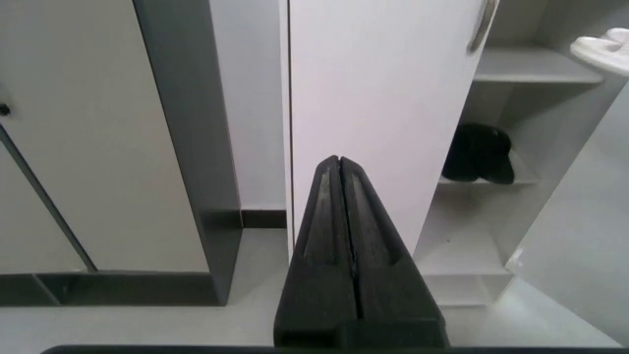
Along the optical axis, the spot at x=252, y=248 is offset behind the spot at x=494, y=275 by 17.0 cm.
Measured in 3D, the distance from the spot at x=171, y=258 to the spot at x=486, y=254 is 65.9 cm.
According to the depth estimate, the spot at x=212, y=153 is 63.6 cm from the camera.
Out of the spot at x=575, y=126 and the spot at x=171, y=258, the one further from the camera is the spot at x=171, y=258.
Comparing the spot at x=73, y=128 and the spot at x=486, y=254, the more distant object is the spot at x=486, y=254.
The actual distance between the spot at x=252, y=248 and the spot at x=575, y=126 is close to 74.3 cm.
